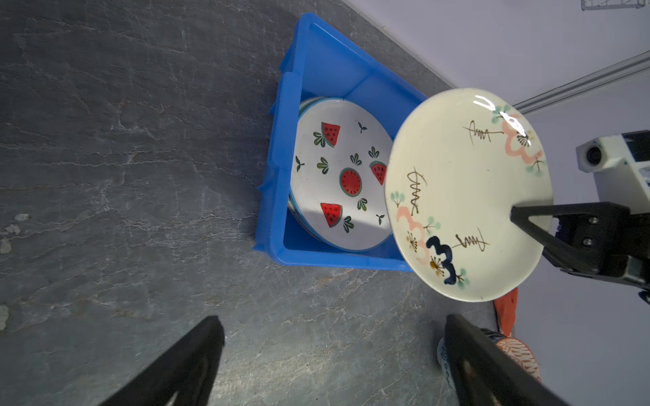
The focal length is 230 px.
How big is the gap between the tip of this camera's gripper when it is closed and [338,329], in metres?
0.26

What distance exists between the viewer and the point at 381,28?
1.575ft

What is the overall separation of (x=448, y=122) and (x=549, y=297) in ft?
2.26

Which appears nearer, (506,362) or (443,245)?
(506,362)

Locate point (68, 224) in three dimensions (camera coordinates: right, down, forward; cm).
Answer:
(-22.1, 2.0, 19.4)

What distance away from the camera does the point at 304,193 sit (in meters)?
0.28

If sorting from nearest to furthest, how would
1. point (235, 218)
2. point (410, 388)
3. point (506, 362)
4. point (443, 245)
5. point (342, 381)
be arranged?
point (506, 362) < point (443, 245) < point (235, 218) < point (342, 381) < point (410, 388)

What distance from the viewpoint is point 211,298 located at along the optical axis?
9.59 inches

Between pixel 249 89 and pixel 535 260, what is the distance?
1.258 feet

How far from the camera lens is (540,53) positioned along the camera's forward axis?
560mm

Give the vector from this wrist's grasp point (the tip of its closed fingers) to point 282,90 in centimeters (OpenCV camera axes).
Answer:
(-4.4, -14.6, 12.0)

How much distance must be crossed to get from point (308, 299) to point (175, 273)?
15.7cm

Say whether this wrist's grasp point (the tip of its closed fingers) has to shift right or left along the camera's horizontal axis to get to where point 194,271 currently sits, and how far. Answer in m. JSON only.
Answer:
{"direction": "left", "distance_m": 0.140}

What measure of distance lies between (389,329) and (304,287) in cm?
17.5

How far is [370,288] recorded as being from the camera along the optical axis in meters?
0.37

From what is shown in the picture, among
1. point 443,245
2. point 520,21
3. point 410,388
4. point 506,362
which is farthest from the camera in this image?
point 520,21

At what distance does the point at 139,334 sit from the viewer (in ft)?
0.69

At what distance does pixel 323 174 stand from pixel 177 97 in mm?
182

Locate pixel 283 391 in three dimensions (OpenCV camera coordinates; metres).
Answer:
(-0.055, 0.213, 0.271)

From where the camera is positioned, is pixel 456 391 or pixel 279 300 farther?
pixel 279 300

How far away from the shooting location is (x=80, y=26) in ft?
0.70

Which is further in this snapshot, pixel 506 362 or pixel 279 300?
pixel 279 300

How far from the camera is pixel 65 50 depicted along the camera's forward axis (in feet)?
0.68

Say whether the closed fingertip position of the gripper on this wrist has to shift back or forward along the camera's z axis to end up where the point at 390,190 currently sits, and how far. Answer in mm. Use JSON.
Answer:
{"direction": "forward", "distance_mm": 117}

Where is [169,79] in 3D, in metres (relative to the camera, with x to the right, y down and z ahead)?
(-0.175, -0.123, 0.250)

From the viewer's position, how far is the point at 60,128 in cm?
19.9

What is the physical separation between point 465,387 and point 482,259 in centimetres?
20.1
